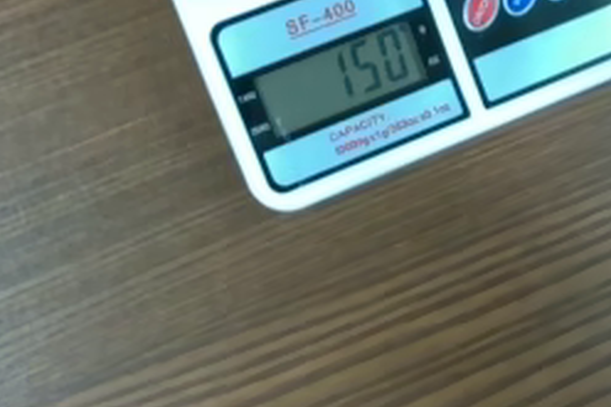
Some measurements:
Operator: Which horizontal direction must the scale at (410, 11) itself travel to be centred in the picture?
Robot: Left
Operator: Is the 4.5 cm finger gap too small to fit the display at (360, 70)? Answer yes or no.
Robot: No
Operator: How do I get the scale at (410, 11) to the location of the display at (360, 70)? Answer in camera directions: left/right, up/down, forward/back. Give it in centimetres.
Robot: 1.6 cm to the left, 1.9 cm down and 0.2 cm back
